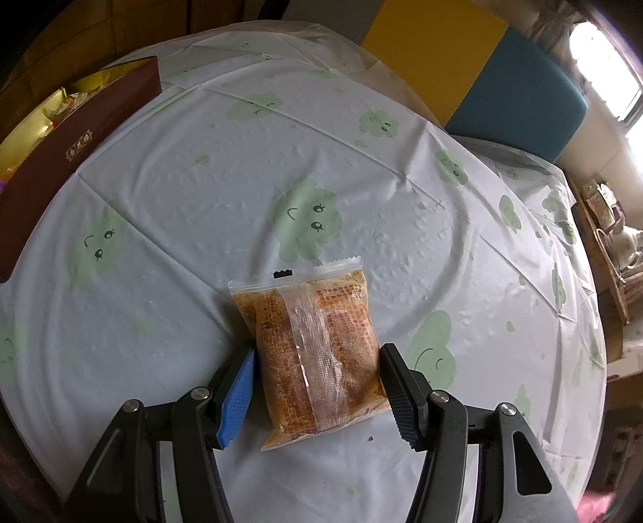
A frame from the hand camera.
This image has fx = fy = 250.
the orange snack packet at [314, 354] depth estimate: 0.104m.
the point at [136, 359] → the orange snack packet at [314, 354] length: 0.095m.
lens-to-point at [391, 224] distance: 0.174m.
proximity winner the point at [482, 105] vs the point at [408, 450]: The point at [408, 450].
the point at [404, 444] minus the point at [210, 426] depth: 0.051m.
3D distance between the point at [404, 444] and the point at [391, 224]: 0.149m.
the point at [297, 163] distance from lens: 0.176m.
the point at [136, 359] distance from viewpoint: 0.099m.
